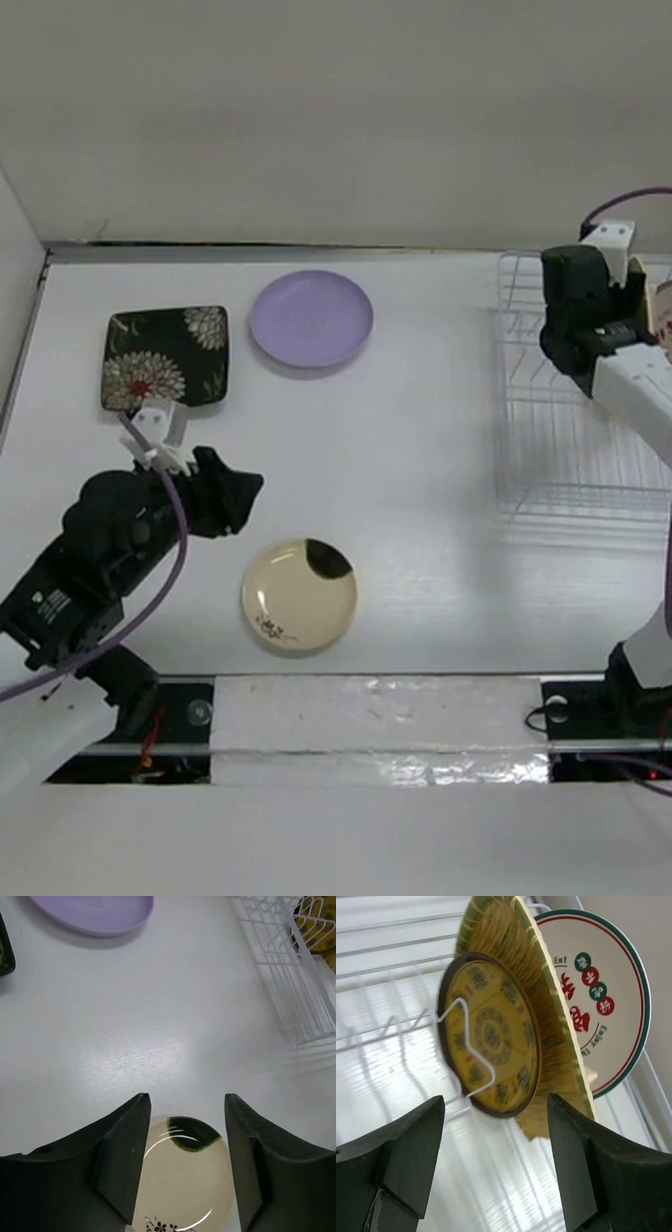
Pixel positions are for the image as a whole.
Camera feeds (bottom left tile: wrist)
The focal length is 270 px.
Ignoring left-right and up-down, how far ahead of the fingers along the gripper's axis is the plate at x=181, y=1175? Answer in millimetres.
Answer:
29
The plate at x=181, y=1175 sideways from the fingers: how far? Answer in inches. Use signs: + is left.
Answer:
0.5
